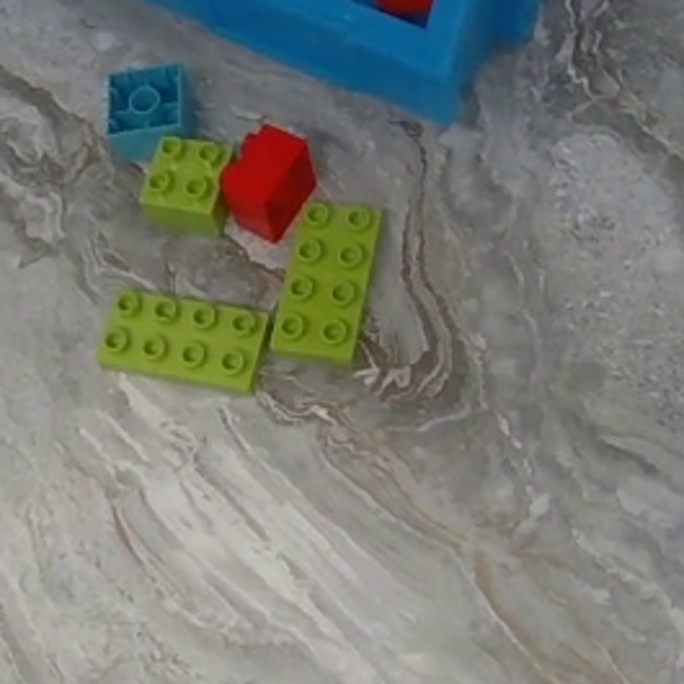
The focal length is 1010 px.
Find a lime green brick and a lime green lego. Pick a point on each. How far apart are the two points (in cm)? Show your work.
Lime green brick: pixel (181, 194), depth ≈ 40.0 cm
Lime green lego: pixel (336, 233), depth ≈ 39.1 cm
Difference across the image ≈ 6.3 cm
Depth difference = 40.0 - 39.1 = 0.9 cm
Straight-line distance = sqrt(difference across the image^2 + depth difference^2) = sqrt(6.3^2 + 0.9^2) = 6.4 cm
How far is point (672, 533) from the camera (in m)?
0.34
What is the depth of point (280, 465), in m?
0.38
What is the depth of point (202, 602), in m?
0.36
